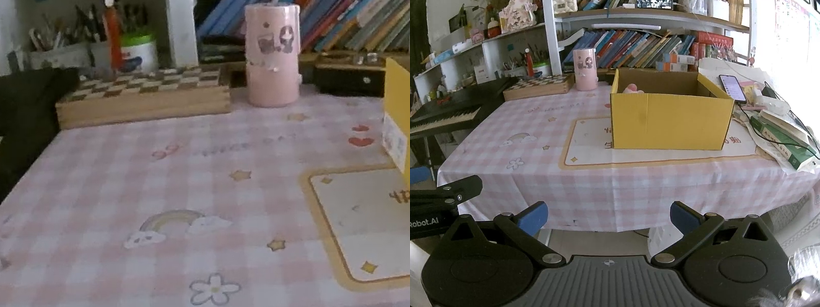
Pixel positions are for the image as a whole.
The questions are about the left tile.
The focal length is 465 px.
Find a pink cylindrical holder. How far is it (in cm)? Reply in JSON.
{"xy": [272, 54], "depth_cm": 69.1}
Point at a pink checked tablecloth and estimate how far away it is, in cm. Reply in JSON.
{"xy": [169, 212], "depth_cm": 46.7}
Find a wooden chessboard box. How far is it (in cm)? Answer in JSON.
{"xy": [145, 97], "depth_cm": 69.2}
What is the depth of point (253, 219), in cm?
44.8
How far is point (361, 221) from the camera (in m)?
0.44
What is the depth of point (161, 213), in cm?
46.4
